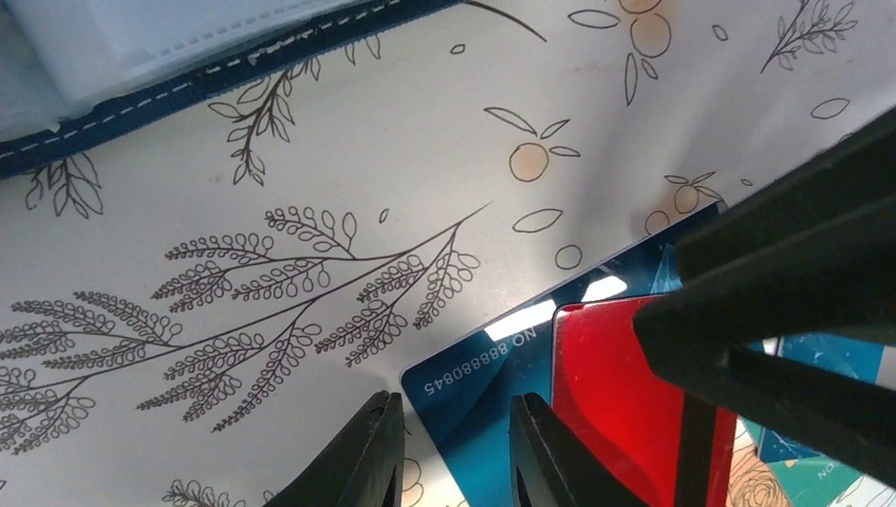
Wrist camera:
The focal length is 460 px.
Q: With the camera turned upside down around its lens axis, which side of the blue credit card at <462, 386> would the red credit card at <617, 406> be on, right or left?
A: Left.
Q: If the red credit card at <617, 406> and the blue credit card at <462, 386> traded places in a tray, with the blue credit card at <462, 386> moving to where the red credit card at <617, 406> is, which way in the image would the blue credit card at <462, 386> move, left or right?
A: Right.
